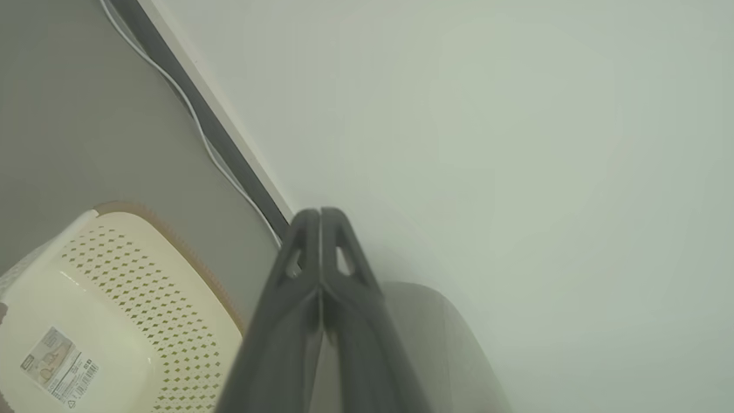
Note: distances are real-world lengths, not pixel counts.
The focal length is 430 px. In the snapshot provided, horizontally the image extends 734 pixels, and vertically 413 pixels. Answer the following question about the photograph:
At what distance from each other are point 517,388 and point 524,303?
0.359 meters

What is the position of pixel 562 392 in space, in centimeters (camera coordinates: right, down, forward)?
(53.1, 50.5, 121.3)

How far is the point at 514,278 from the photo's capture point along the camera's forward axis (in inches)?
38.74

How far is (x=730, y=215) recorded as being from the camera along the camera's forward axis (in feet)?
2.633

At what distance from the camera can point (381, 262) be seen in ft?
3.341

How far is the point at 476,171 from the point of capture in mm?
833

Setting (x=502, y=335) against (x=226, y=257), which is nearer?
(x=226, y=257)

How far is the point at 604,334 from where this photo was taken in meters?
1.036

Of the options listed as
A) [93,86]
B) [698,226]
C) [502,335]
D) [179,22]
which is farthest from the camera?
[502,335]

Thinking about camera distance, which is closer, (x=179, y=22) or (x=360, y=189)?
(x=179, y=22)

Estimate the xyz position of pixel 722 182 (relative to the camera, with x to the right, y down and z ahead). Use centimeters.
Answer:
(62.1, -4.1, 77.5)

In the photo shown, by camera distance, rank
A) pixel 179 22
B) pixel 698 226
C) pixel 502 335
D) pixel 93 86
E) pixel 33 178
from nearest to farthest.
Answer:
pixel 33 178, pixel 93 86, pixel 179 22, pixel 698 226, pixel 502 335

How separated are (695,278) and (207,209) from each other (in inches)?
38.36

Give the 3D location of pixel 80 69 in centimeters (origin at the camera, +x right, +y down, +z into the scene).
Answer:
(-43.7, -21.0, 60.5)

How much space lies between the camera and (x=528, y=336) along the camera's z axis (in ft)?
3.588

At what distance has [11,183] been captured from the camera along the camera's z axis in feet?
1.537

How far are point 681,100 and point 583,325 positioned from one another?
551mm

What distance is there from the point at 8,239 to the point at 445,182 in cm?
70.2

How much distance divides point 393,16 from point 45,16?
1.734ft

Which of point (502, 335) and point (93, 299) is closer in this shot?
point (93, 299)

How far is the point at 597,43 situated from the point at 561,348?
748 mm

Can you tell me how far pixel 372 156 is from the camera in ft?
2.768

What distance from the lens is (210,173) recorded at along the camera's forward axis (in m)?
0.834
